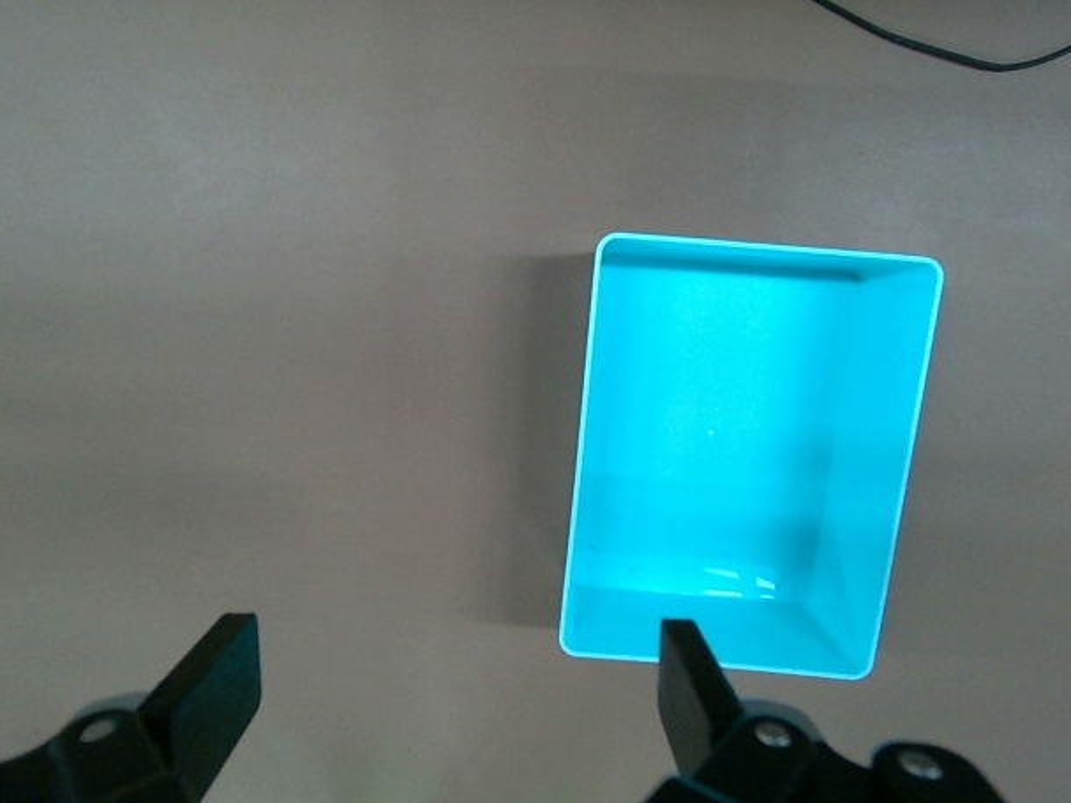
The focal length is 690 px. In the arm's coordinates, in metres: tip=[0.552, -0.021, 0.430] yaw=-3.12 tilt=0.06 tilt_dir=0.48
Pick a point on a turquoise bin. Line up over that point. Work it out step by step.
Turquoise bin: pixel (756, 371)
Spot straight below the gripper: (517, 385)
Offset right in the picture ≈ 0.193 m
Offset up in the picture ≈ 0.010 m
Picture right, in the arm's axes = (cos(yaw), sin(yaw)) = (cos(-3.12), sin(-3.12)) = (-1.000, -0.022)
Picture up, in the arm's axes = (-sin(yaw), cos(yaw)) = (0.022, -1.000)
Move = offset right * picture right + offset up * picture up = 0.193 * (-1.000, -0.022) + 0.010 * (0.022, -1.000) = (-0.193, -0.014) m
New position = tip + move = (0.552, -0.021) + (-0.193, -0.014) = (0.359, -0.035) m
Length of the move = sqrt((-0.193)^2 + (-0.014)^2) = 0.194 m
Lined up before moving (within 0.02 m)? 0.194 >= 0.02, so no
